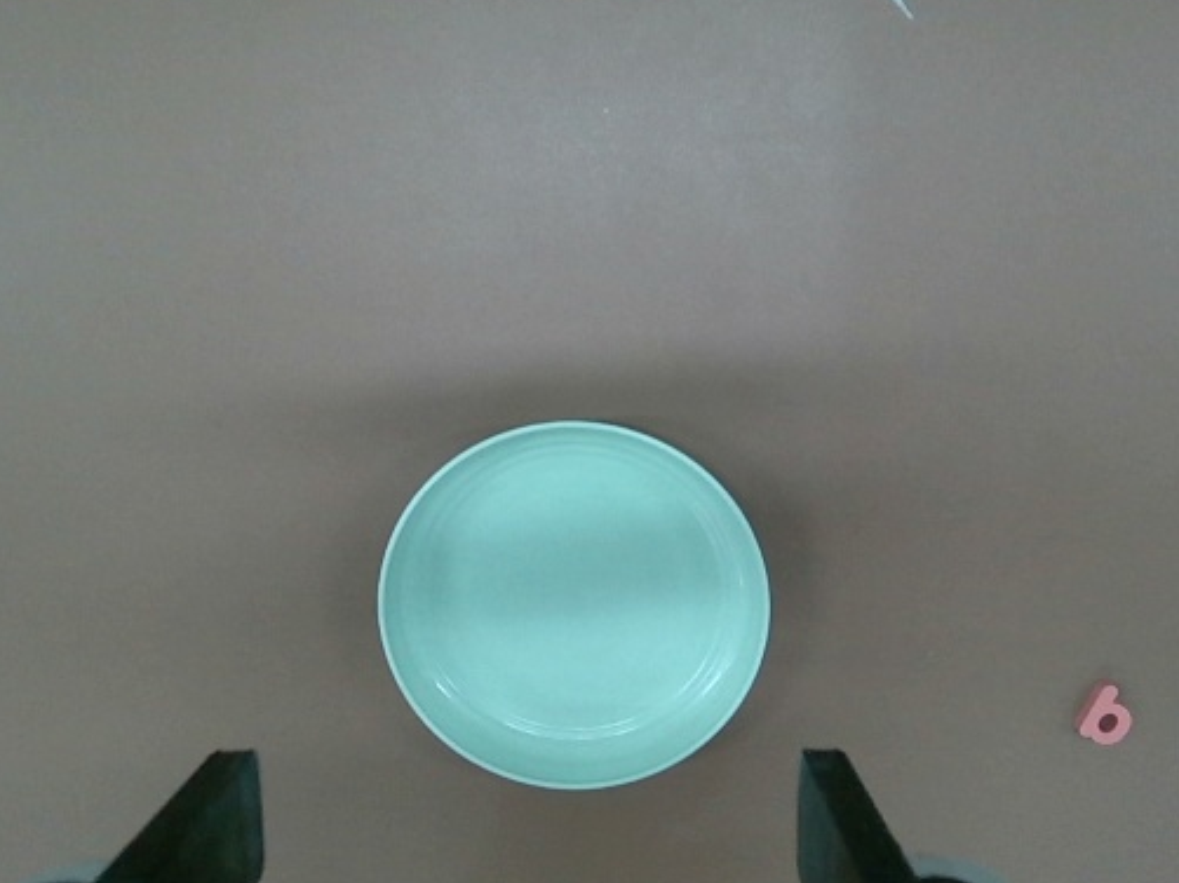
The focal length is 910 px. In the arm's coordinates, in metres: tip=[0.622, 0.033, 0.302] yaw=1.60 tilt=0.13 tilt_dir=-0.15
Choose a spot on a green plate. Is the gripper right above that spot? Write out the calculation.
Green plate: pixel (574, 590)
Where the gripper would land: (582, 427)
Error right in the picture ≈ -0.006 m
Error up in the picture ≈ -0.092 m
Picture right, in the arm's axes = (cos(yaw), sin(yaw)) = (cos(1.60), sin(1.60)) = (-0.029, 1.000)
Picture up, in the arm's axes = (-sin(yaw), cos(yaw)) = (-1.000, -0.029)
Move = error right × picture right + error up × picture up = -0.006 × (-0.029, 1.000) + (-0.092) × (-1.000, -0.029) = (0.092, -0.003) m
Goal = tip + move = (0.622, 0.033) + (0.092, -0.003) = (0.714, 0.030) m
Length of the move = √(0.092² + (-0.003)²) = 0.092 m
Lined up (within 0.02 m)? 0.092 ≥ 0.02, so no
